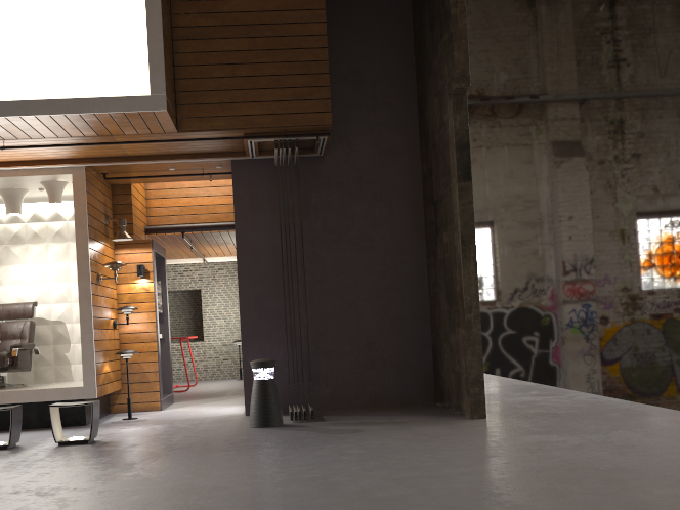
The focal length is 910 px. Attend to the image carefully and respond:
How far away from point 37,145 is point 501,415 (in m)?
5.45

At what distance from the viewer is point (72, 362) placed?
11987mm

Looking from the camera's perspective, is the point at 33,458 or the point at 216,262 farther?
the point at 216,262

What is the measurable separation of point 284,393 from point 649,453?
5366 mm

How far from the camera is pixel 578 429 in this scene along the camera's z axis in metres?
7.52

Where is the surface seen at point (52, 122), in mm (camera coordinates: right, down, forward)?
(-2715, -1249, 8671)

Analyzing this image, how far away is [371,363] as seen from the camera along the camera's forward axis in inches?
423

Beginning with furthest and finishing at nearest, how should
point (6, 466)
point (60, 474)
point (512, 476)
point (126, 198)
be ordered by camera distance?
point (126, 198) > point (6, 466) > point (60, 474) > point (512, 476)

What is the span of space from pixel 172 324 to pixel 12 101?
1281 cm

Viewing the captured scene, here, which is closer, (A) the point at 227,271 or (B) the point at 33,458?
(B) the point at 33,458

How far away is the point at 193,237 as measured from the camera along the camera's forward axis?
14158mm

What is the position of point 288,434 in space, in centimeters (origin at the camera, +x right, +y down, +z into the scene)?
(-48, 167, 836)

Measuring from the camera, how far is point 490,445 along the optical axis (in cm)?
683

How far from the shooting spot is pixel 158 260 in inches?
532

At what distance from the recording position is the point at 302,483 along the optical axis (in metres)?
5.59

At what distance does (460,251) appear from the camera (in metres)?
8.94

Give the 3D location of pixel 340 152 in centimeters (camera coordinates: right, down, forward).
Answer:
(1, -122, 1093)

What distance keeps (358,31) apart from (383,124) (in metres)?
1.15

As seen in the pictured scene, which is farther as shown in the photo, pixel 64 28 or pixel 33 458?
pixel 64 28

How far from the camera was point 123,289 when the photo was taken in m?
12.2

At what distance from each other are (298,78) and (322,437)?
12.5 feet

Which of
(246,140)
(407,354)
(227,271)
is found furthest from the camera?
(227,271)

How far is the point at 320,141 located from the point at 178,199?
4380mm
